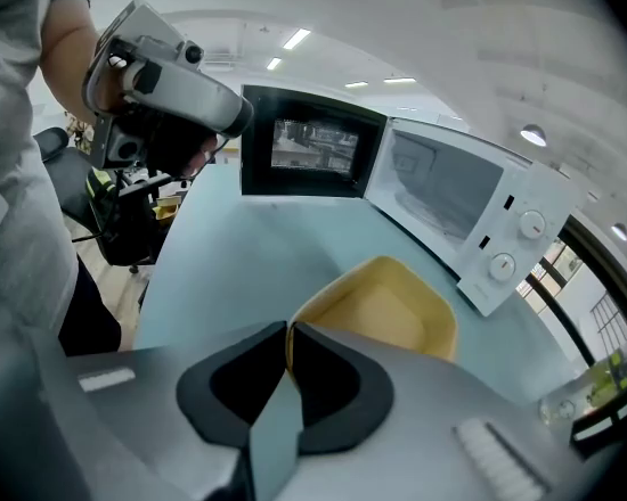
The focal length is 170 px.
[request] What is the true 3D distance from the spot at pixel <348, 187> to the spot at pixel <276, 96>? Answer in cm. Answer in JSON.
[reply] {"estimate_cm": 31.1}
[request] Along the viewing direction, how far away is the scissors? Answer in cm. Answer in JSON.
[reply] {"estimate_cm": null}
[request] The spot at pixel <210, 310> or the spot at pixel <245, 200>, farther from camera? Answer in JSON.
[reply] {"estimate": "spot at pixel <245, 200>"}
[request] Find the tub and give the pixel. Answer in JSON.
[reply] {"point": [387, 306]}
